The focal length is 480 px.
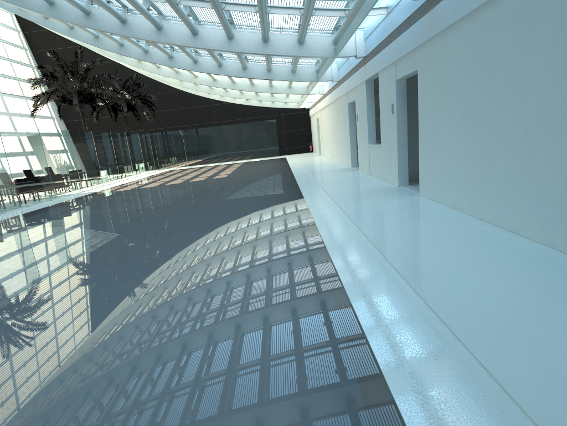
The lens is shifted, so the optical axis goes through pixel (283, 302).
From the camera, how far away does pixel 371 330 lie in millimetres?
3534

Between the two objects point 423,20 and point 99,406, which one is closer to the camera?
point 99,406

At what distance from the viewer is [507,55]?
5.44 metres

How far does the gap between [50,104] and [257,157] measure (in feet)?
51.4

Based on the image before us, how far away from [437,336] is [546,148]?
2.86m

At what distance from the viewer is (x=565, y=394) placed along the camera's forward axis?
241 centimetres

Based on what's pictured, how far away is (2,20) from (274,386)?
131 ft

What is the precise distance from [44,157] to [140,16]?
8473mm

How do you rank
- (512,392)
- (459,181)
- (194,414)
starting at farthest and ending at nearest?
(459,181) > (194,414) > (512,392)

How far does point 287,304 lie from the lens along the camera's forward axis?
14.1 feet

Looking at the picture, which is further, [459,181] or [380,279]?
[459,181]

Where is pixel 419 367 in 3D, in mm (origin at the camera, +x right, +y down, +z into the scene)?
(818, 387, 2905)

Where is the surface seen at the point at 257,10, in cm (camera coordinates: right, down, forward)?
(-55, -624, 1031)

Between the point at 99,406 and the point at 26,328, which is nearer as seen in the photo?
the point at 99,406

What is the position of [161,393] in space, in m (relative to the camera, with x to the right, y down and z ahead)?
(-0.75, 0.56, 2.97)

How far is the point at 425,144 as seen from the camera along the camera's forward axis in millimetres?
8801

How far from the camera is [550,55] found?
182 inches

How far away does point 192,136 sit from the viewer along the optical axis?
3610 centimetres

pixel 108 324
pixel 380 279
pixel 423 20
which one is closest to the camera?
pixel 108 324

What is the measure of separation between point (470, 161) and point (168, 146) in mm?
33044

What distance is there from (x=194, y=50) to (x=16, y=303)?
16.3 m

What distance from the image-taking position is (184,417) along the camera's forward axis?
267 cm

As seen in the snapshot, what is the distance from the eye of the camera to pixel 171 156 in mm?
36545
